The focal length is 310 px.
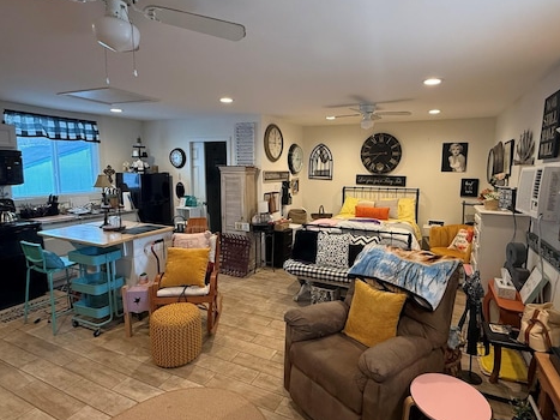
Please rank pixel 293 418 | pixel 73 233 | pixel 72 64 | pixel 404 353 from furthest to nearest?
pixel 73 233, pixel 72 64, pixel 293 418, pixel 404 353

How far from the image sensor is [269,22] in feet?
5.87

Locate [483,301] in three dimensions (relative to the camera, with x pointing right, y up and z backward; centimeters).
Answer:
(186, -83, -275)

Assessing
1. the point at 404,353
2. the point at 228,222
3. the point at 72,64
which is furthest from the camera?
the point at 228,222

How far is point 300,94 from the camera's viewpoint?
3599 millimetres

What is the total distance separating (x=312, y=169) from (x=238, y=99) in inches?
122

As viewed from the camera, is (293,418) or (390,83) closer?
(293,418)

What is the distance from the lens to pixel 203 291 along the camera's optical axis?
3089 mm

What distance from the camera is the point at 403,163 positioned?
19.3 ft

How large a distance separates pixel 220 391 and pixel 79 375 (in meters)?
1.16

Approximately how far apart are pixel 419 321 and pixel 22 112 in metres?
5.60

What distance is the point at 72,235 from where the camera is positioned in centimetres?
338

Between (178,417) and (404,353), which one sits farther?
(178,417)

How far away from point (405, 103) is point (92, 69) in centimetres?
352

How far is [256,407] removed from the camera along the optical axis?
2.24 metres

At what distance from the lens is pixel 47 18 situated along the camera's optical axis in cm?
186

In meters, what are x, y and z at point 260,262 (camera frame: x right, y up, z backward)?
(-0.30, -0.87, -5.34)

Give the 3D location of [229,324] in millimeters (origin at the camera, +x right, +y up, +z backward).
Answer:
(-511, -1196, -3367)

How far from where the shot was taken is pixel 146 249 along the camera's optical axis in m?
3.66

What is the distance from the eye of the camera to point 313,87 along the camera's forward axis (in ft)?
10.6

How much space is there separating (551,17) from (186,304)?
3.28 m

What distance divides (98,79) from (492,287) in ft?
13.8

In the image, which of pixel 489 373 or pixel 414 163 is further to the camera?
pixel 414 163
